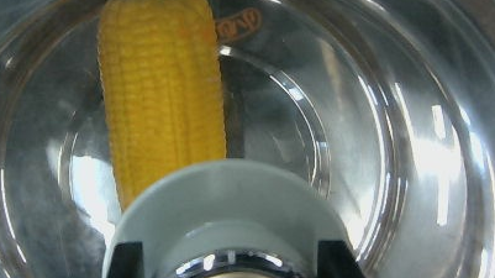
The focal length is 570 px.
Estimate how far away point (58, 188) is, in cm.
26.8
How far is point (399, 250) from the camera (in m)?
0.263
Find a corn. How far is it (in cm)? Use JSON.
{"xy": [157, 40], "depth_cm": 22.2}
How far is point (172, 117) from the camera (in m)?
0.225
